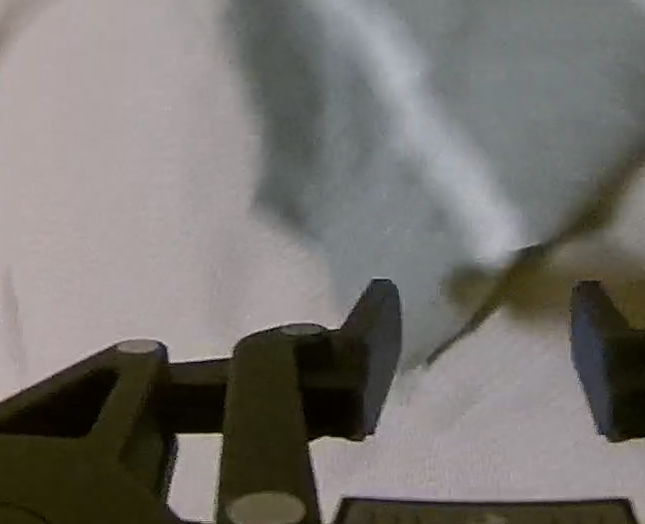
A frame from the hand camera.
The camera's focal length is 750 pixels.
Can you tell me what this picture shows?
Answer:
A dark robotic gripper reaches over a pale, cloth-like surface towards a grey-green piece of what looks like fabric with a pale streak across it.
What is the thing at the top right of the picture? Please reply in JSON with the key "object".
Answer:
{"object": "grey-green piece of what looks like fabric with a pale streak"}
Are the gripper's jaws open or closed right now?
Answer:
The gripper is open, with a clear gap between its two jaws.
Report the depth difference of the spot at (1, 80) with respect to the spot at pixel (600, 90). (in inches) Answer in a sentence.
Answer:
It's 9.2 inches farther away.
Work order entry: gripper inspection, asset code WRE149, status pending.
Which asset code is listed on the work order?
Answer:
WRE149
